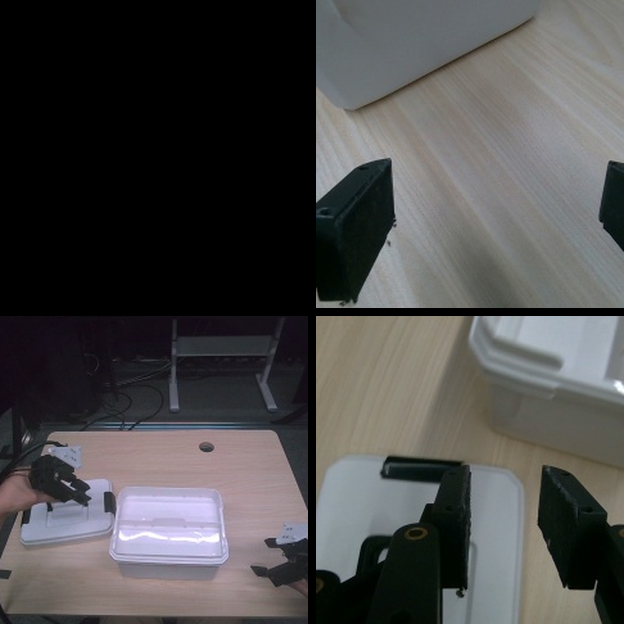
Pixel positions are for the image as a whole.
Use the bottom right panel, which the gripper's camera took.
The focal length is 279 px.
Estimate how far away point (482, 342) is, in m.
0.139
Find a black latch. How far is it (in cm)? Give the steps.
Location: (414, 469)
Endpoints: (420, 480), (422, 458)
Apparent size = √((422 - 420)² + (480 - 458)²) = 22 px
True size ≈ 1.9 cm
Distance = focal length · true size / apparent size = 279 · 1.9 / 22 = 24.1 cm
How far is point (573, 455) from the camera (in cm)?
26.8
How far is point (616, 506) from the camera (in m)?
0.257
